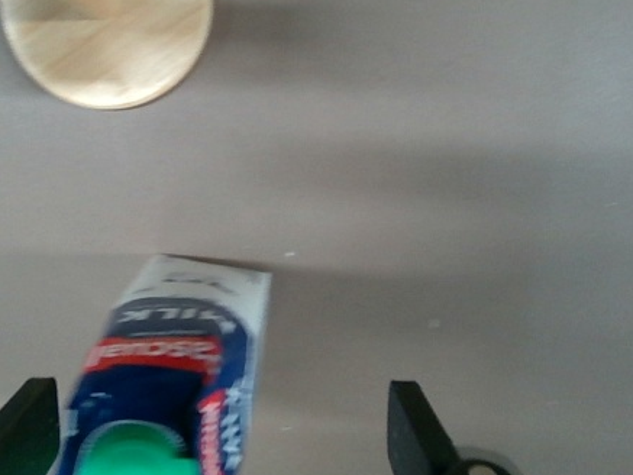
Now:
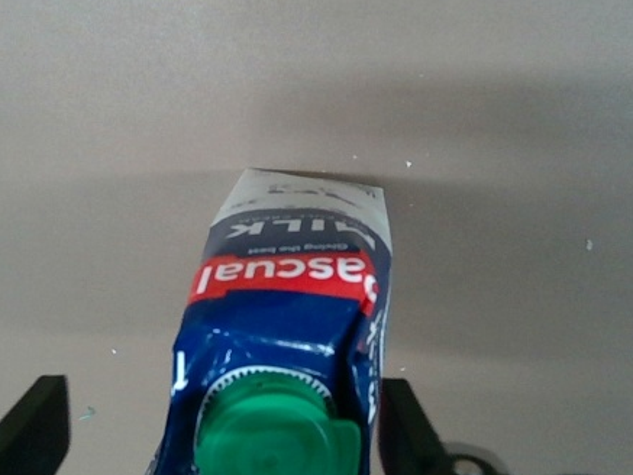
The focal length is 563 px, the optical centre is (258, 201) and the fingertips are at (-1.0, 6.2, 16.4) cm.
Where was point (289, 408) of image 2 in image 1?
[145, 450]
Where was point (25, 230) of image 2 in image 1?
out of view
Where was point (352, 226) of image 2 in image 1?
[217, 314]
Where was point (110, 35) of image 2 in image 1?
[44, 138]
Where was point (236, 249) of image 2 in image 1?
[123, 332]
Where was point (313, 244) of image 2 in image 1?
[179, 329]
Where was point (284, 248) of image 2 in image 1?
[157, 332]
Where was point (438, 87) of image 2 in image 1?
[313, 193]
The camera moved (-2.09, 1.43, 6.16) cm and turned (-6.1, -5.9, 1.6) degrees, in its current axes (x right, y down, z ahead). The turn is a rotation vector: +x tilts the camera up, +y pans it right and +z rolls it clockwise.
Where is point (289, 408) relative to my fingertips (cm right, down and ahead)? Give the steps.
Match in image 1: (145, 450)
Lens distortion: small
With the camera's turn undone = (145, 450) rotated by (6.1, 5.9, -1.6) degrees = (213, 380)
Parallax in x = 213 - 289 = -76 px
Pixels from centre = 213 - 258 = -45 px
Depth = (focal length * move right - pixels from centre * move ahead) / parallax = (563 * (-2.09) - (-45) * 6.16) / (-76) = (-1176.67 - (-277.2)) / (-76) = -899.47 / (-76) = 11.8 cm
Right of the camera = (x - centre x) * depth / focal length = (289 - 258) * 11.8 / 563 = 0.6 cm
Down from the camera = (y - centre y) * depth / focal length = (408 - 201) * 11.8 / 563 = 4.3 cm
Offset = (right, down, depth) - fingertips = (0.6, 4.3, 11.8) - (-1.0, 6.2, 16.4) = (1.6, -1.9, -4.6) cm
Between the fingers? no
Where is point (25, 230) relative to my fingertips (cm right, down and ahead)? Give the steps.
Match in image 1: out of view, so can't triangulate
Depth: about 33.4 cm
Right of the camera = (x - centre x) * depth / focal length = (25 - 258) * 33.4 / 563 = -13.8 cm
Down from the camera = (y - centre y) * depth / focal length = (230 - 201) * 33.4 / 563 = 1.7 cm
Offset = (right, down, depth) - fingertips = (-13.8, 1.7, 33.4) - (-1.0, 6.2, 16.4) = (-12.8, -4.5, 17.0) cm
Between the fingers? no
